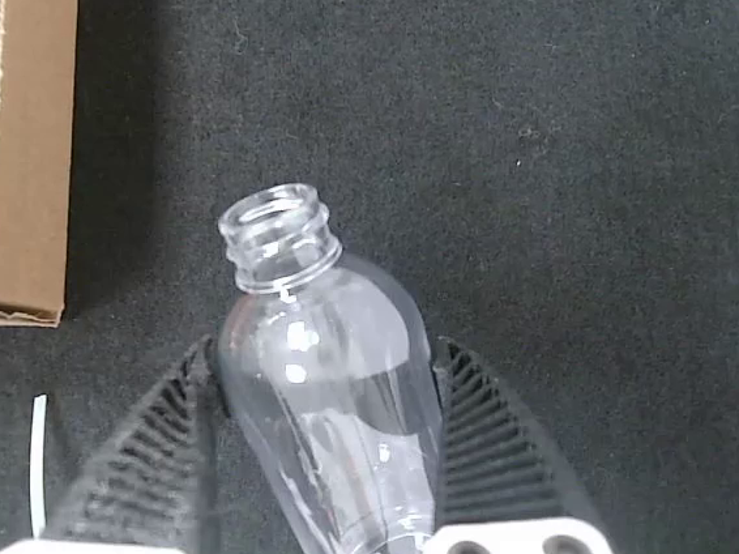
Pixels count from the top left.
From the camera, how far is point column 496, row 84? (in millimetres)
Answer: 197 mm
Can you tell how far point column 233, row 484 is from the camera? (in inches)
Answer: 7.0 in
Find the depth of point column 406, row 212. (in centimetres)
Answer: 19.0 cm
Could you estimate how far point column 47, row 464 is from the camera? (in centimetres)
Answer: 17.6 cm
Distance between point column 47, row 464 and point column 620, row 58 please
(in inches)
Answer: 8.8 in
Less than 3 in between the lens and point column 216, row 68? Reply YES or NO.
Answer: NO
